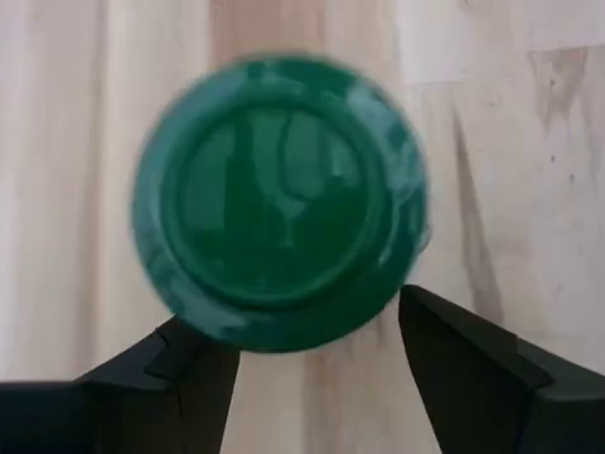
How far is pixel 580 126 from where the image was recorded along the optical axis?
159 millimetres

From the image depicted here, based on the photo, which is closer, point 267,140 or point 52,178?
point 267,140

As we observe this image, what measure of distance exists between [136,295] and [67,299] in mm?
33

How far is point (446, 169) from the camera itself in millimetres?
163

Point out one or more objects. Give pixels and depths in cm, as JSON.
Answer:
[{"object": "green lid", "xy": [277, 203], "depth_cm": 6.1}]

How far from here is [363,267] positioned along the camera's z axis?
0.201ft

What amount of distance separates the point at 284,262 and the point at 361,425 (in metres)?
0.120

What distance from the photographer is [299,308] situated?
0.061 m

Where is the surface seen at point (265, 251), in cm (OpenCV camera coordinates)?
(-0.6, 0.4, 6.1)

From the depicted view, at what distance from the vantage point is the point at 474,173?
16.1 cm

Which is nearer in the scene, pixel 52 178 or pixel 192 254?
pixel 192 254

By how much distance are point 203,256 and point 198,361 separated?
0.057ft

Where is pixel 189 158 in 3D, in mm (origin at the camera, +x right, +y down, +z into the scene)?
(-17, -10, 61)

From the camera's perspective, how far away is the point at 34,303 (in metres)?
0.175

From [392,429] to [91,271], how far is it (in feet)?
0.457

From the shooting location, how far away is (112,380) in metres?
0.056

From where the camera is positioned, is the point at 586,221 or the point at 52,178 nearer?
the point at 586,221

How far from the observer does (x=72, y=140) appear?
0.183 m
